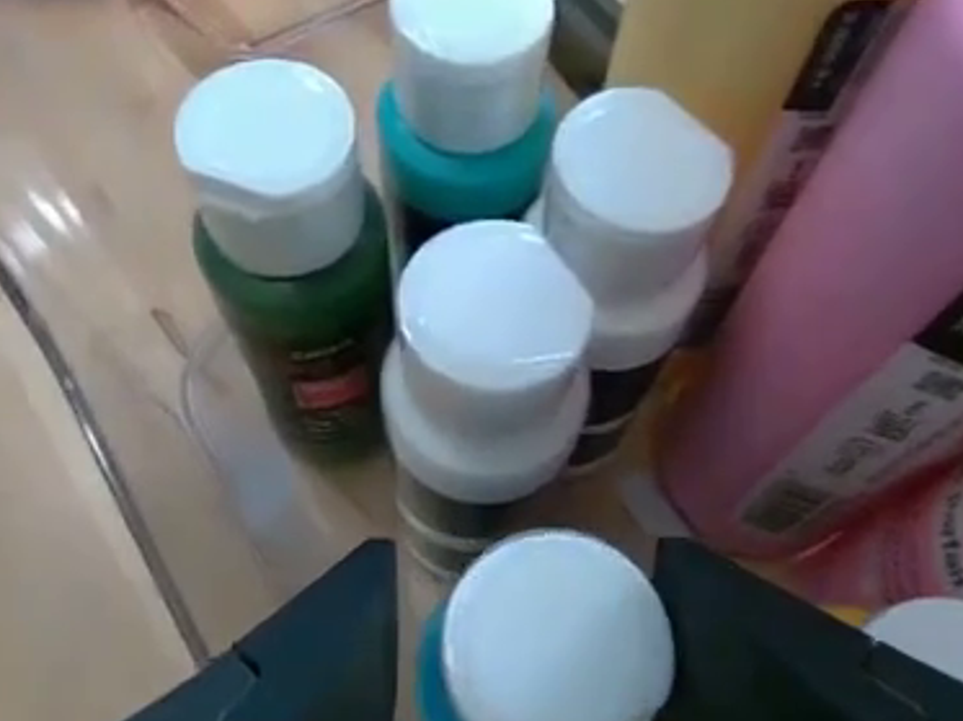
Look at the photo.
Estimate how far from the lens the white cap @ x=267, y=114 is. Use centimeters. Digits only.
12.5

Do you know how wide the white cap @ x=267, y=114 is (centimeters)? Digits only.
2.4

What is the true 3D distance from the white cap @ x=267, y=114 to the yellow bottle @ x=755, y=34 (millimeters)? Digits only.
71

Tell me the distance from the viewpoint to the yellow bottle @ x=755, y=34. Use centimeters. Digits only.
11.7

